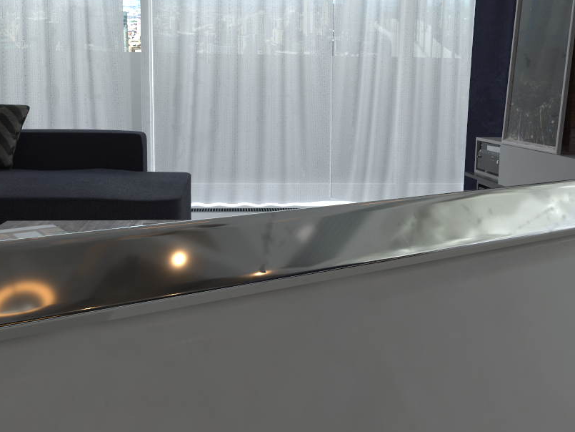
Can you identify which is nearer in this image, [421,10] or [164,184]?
[164,184]

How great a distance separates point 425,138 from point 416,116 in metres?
0.15

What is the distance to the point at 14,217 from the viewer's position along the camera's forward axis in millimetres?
2515

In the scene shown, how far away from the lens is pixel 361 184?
4080 millimetres

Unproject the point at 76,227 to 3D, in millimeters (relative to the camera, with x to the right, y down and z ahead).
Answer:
(-598, 33, 1793)

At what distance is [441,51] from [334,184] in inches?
42.4

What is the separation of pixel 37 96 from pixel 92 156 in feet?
2.89

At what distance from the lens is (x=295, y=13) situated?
3840mm

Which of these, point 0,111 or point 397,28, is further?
point 397,28

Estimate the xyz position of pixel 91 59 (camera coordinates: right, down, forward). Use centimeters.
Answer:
(-119, -96, 380)

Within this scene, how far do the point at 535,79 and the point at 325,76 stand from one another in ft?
5.18

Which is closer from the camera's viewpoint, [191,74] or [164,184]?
[164,184]

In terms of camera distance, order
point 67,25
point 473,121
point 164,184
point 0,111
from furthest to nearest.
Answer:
point 473,121, point 67,25, point 0,111, point 164,184

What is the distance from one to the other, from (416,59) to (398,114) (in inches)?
14.3

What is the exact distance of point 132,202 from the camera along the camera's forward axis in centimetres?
255

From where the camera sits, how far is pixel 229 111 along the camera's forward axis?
3.94 meters

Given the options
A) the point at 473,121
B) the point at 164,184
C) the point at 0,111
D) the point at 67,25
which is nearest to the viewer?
the point at 164,184

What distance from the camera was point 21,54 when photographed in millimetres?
3800

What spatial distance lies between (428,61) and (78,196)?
2.44 m

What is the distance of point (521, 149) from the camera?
268 centimetres

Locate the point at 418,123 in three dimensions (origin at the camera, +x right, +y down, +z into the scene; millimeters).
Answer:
(858, -604, 4086)

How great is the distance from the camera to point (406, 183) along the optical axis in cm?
409

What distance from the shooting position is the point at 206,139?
3.96 metres
